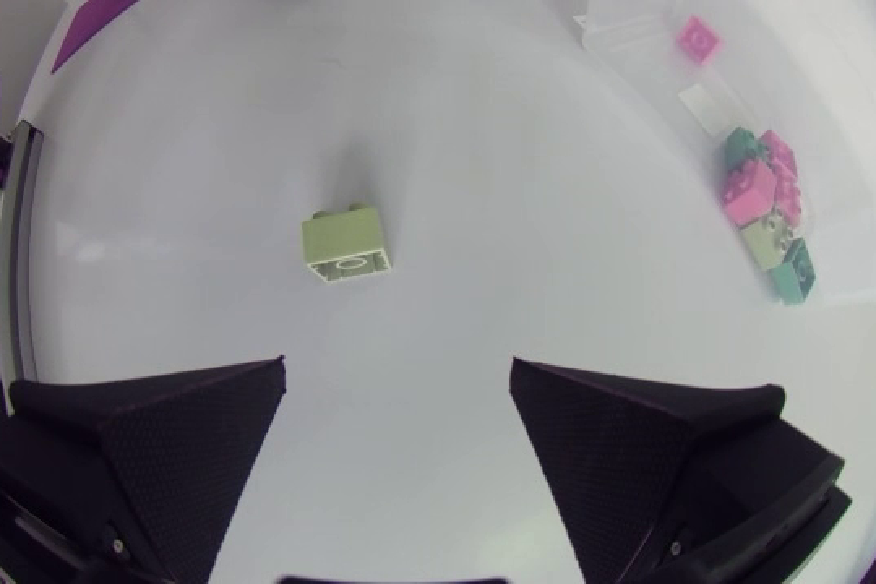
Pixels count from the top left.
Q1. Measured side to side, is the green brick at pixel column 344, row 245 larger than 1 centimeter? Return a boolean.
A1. True

